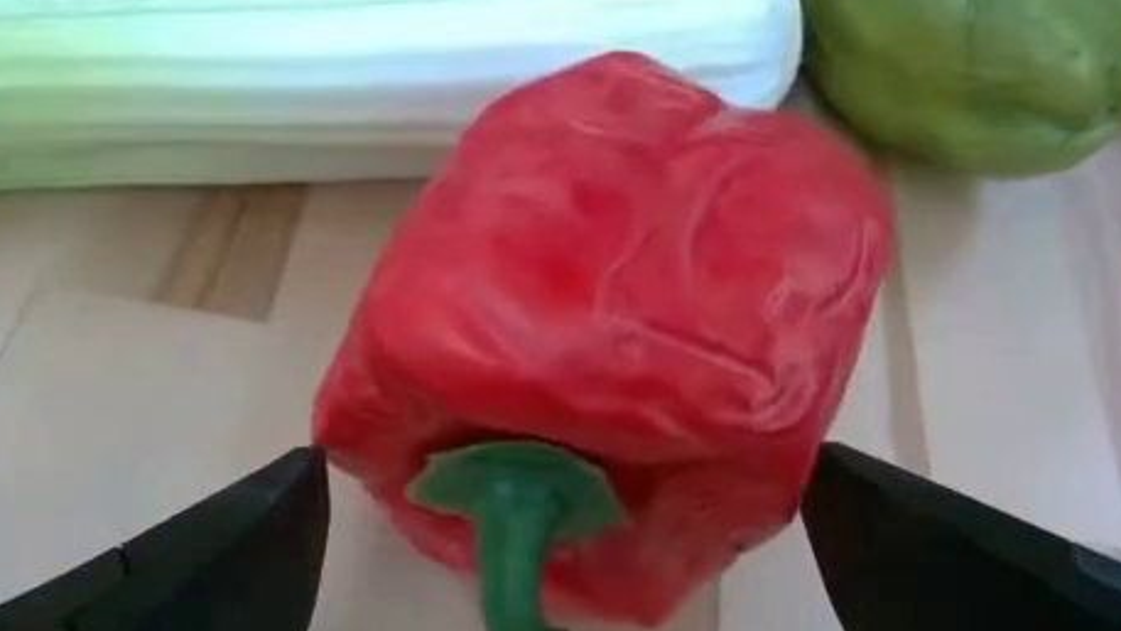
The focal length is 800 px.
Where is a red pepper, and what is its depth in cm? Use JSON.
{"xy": [621, 337], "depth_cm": 8.5}
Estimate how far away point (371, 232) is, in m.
0.165
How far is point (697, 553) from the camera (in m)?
0.100
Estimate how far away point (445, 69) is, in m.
0.134
